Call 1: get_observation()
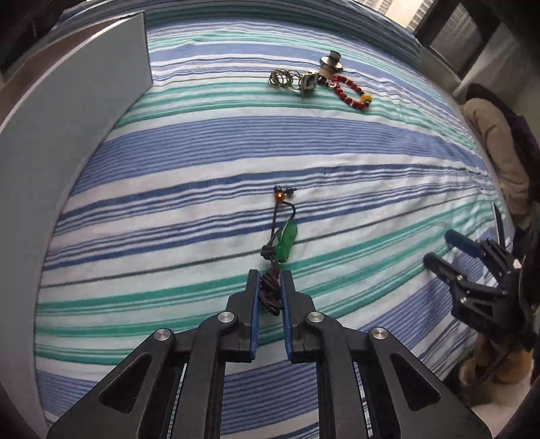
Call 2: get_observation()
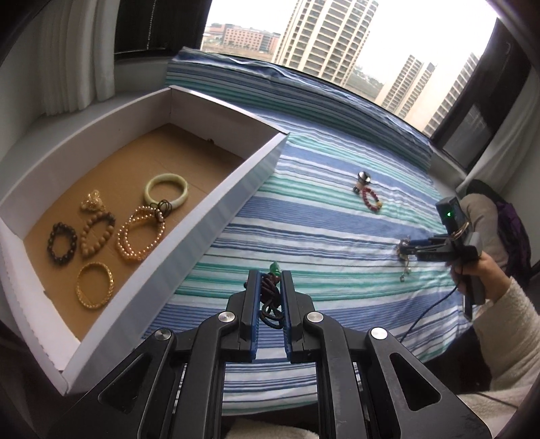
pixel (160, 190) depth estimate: 31.4 centimeters
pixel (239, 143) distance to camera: 39.6 centimeters
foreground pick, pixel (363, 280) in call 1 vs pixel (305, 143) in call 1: pixel (363, 280) in call 1
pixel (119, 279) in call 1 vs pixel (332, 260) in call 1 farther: pixel (332, 260) in call 1
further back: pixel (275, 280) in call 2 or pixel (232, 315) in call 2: pixel (275, 280) in call 2
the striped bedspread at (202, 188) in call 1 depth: 14.3 centimeters
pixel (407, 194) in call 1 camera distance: 18.7 centimeters
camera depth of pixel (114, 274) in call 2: 21.9 centimeters
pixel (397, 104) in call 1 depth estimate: 26.5 centimeters
